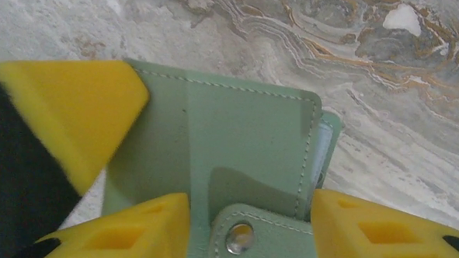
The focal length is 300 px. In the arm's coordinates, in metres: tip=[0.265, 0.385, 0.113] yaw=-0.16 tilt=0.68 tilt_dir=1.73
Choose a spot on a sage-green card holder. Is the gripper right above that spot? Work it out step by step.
Sage-green card holder: at (247, 147)
Spot straight below the gripper: (257, 201)
Gap right in the image: about -0.003 m
Gap up in the image: about 0.019 m
Image right, in the arm's axes = (cos(yaw), sin(yaw)) = (cos(-0.16), sin(-0.16)) = (0.987, -0.159)
Image up, in the arm's axes = (-sin(yaw), cos(yaw)) = (0.159, 0.987)
Move = gap right * image right + gap up * image up = -0.003 * (0.987, -0.159) + 0.019 * (0.159, 0.987) = (0.000, 0.019) m
Goal = tip + move = (0.265, 0.385) + (0.000, 0.019) = (0.265, 0.404) m
Distance to move = sqrt(0.000^2 + 0.019^2) = 0.019 m
Lined up (within 0.02 m)? 0.019 < 0.02, so yes
